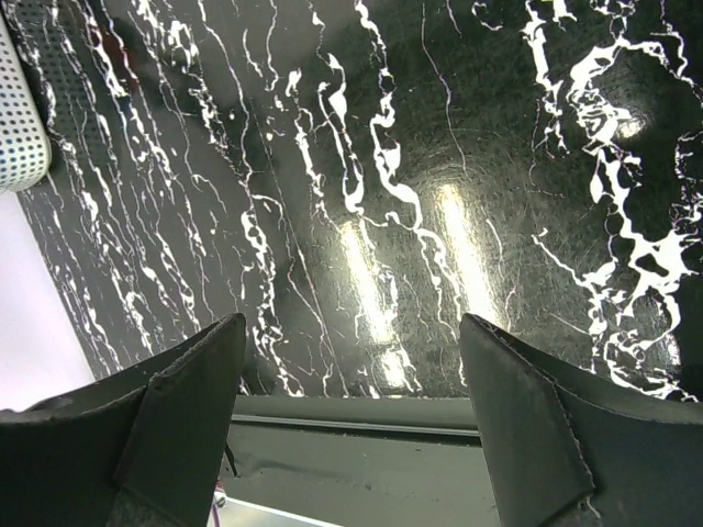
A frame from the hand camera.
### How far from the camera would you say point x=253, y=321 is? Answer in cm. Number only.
46.9

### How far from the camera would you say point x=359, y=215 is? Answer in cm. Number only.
35.3

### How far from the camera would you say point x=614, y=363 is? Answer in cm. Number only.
27.6

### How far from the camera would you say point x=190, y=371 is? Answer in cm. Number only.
10.1

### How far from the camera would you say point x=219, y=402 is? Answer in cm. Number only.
12.2

